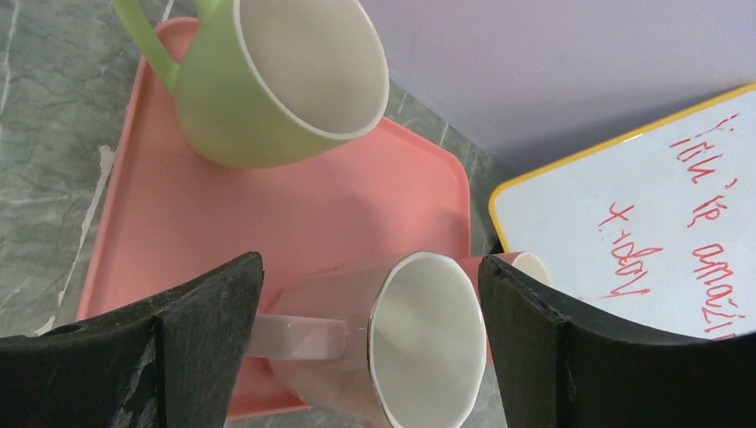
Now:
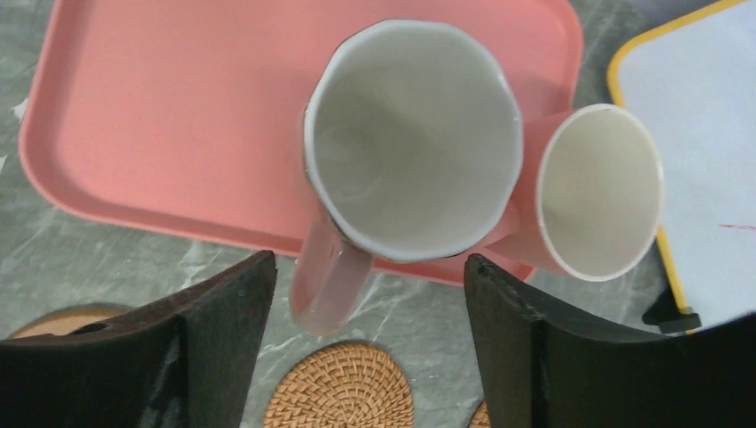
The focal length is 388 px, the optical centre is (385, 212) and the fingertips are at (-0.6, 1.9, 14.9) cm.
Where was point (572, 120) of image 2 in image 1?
[516, 260]
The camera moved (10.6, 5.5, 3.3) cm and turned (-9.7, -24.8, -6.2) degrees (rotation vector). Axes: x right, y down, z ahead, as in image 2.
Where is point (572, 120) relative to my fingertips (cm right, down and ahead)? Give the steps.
In image 1: (516, 260)
Lens distortion: small
Without the rotation = (516, 260) rotated by (9.7, 24.8, 6.2) degrees = (744, 226)
Disparity in x = 744 - 572 = 172 px
Pixels from centre = 744 - 385 = 359 px
Depth = (focal length · move right - pixels from centre · move ahead) / disparity = (388 · 10.6 - 359 · 3.3) / 172 = (4112.8 - 1184.7) / 172 = 2928.1 / 172 = 17.0 cm
Right of the camera = (x - centre x) · depth / focal length = (572 - 385) · 17.0 / 388 = 8.2 cm
Down from the camera = (y - centre y) · depth / focal length = (120 - 212) · 17.0 / 388 = -4.0 cm
From the fingertips = (right, down, depth) - fingertips = (8.2, -4.0, 17.0) - (-0.6, 1.9, 14.9) = (8.8, -5.9, 2.1) cm
Would the fingertips close on that exact spot? no
